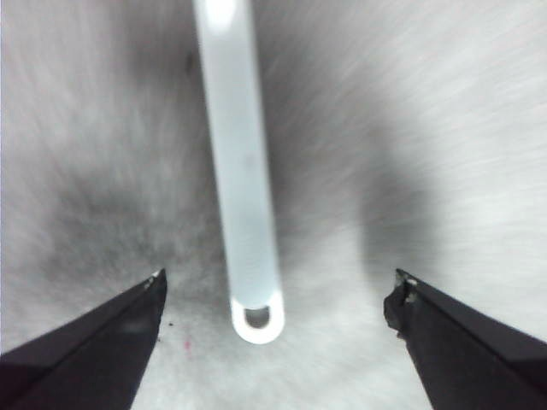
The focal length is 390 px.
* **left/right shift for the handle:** Left: 16 millimetres
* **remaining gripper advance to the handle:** 36 millimetres
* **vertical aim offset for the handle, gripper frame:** Up: 30 millimetres
